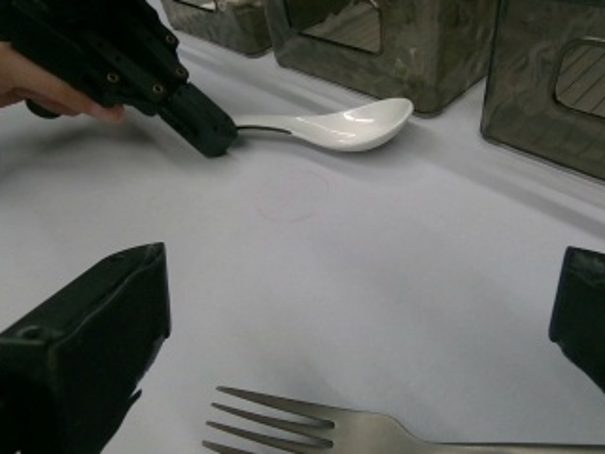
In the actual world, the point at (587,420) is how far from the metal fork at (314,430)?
8.5 centimetres
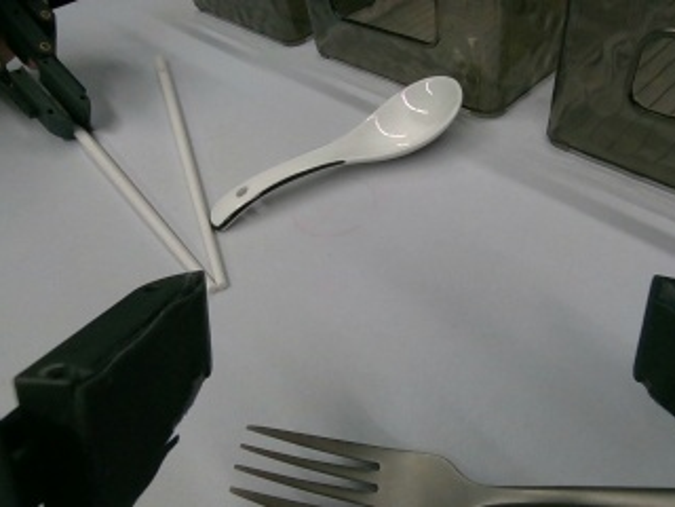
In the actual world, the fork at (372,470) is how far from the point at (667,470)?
8.2 centimetres
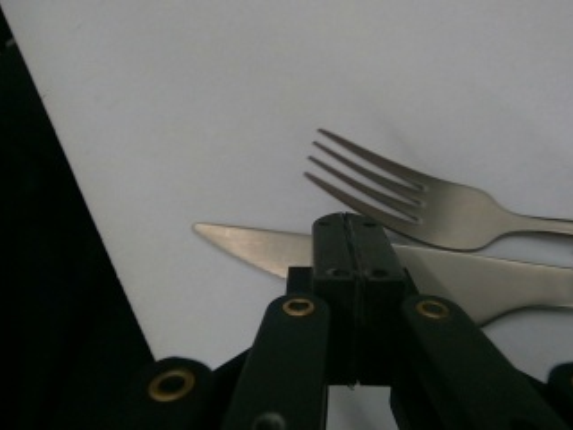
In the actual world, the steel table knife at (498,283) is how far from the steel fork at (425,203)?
3.3 centimetres
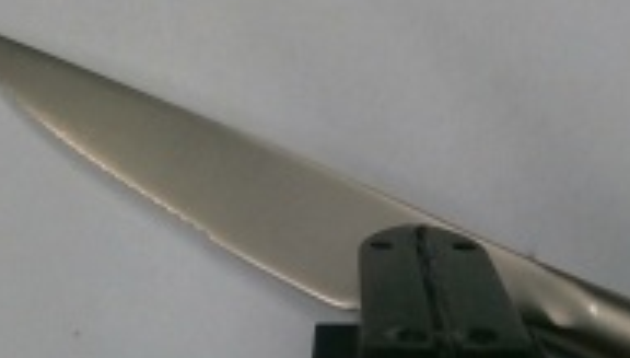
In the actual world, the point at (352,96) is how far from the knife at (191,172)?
3.3 centimetres
